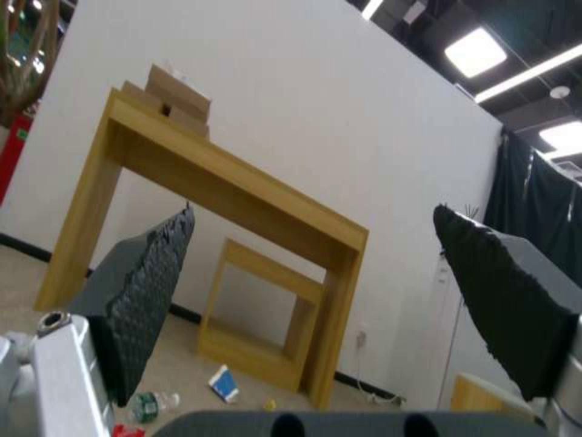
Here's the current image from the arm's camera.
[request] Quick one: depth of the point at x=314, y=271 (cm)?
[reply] About 222.8 centimetres.
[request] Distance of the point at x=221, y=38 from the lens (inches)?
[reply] Estimated at 80.7 inches.
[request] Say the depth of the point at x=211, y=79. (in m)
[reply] Depth: 2.033 metres.
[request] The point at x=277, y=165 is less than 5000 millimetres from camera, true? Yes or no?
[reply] yes
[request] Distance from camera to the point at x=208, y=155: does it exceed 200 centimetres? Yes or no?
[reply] no
